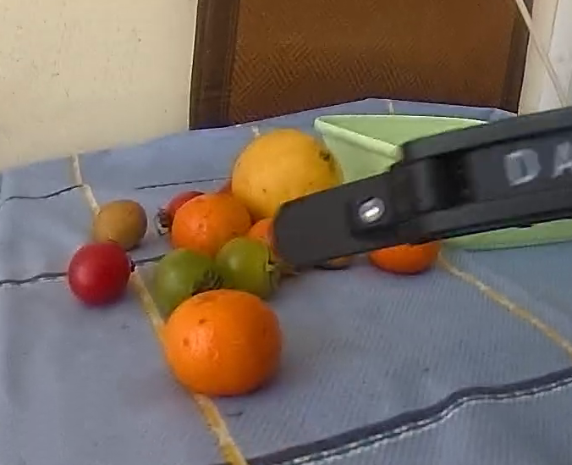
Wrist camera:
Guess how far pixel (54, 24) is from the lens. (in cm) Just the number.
50.4
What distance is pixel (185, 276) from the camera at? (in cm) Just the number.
25.9
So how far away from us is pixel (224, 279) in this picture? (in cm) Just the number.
26.9
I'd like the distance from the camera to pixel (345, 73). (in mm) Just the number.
611
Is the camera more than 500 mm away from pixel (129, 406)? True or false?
false
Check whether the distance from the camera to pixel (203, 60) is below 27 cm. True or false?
false
